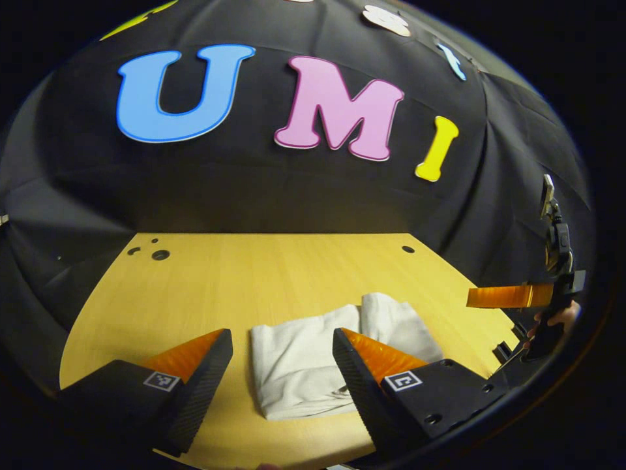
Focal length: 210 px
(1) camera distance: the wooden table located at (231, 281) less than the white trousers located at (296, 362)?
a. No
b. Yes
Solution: a
